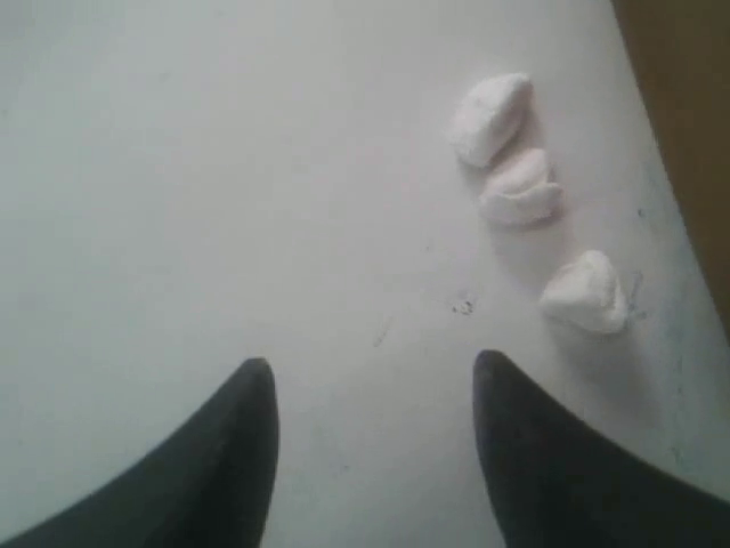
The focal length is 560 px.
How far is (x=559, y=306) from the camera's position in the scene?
0.160m

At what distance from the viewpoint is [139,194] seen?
0.159 m

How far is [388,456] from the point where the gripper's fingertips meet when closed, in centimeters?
4.9

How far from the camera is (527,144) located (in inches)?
6.38

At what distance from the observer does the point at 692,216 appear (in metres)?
0.161

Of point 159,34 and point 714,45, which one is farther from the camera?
point 159,34

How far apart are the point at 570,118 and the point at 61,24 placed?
147 mm

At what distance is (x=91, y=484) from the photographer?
159 mm

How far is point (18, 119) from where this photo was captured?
15.8 cm

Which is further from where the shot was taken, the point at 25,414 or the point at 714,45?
the point at 25,414

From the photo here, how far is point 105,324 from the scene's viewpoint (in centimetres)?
15.9

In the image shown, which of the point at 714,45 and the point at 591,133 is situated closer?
the point at 714,45

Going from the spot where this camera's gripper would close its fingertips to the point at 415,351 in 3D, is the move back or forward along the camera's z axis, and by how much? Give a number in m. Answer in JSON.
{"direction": "forward", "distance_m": 0.042}

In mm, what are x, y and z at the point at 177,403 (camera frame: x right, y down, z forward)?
(-52, 44, 160)

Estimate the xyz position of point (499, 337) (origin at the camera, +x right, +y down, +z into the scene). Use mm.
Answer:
(39, 25, 162)

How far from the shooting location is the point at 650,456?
163mm

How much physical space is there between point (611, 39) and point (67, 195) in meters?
0.162

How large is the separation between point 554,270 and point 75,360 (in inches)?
5.44

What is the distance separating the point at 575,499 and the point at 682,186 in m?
0.125

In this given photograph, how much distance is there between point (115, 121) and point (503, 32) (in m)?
0.113

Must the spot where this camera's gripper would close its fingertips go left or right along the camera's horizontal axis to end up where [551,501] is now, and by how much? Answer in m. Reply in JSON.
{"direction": "right", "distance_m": 0.023}

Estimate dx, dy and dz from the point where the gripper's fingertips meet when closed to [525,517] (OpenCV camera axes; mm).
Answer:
(24, 8, -32)

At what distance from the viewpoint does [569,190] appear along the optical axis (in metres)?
0.164

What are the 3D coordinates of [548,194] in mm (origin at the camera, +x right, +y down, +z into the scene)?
(52, -15, 157)

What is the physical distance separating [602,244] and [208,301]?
0.376 ft
